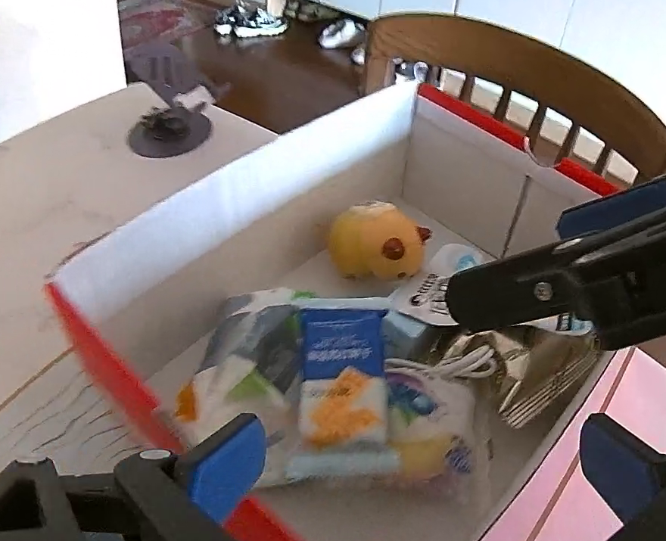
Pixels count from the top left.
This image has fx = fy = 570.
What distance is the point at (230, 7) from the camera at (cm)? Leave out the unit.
245.6

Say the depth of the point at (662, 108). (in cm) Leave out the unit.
156.0

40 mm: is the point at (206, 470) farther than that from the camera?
yes

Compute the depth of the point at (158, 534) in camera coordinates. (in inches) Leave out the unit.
2.9

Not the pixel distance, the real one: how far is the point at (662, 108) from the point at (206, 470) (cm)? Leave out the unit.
189.7

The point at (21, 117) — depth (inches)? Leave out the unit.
44.0

